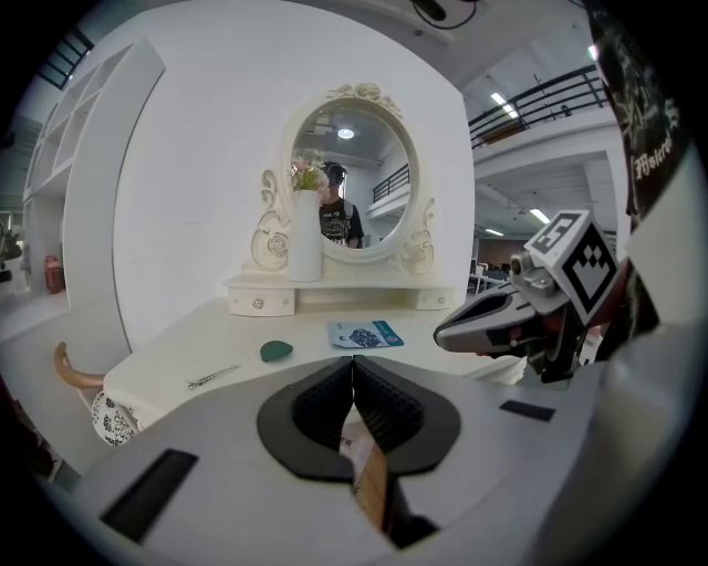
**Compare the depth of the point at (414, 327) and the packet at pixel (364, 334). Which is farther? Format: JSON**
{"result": "point at (414, 327)"}

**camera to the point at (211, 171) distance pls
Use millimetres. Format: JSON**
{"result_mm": 390}

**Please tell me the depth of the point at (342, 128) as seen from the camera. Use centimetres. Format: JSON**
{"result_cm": 47.9}

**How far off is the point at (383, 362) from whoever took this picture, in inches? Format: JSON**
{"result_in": 3.6}

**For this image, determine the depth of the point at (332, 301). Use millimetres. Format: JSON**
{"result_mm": 553}

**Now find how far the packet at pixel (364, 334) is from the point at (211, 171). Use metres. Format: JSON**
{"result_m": 0.676}

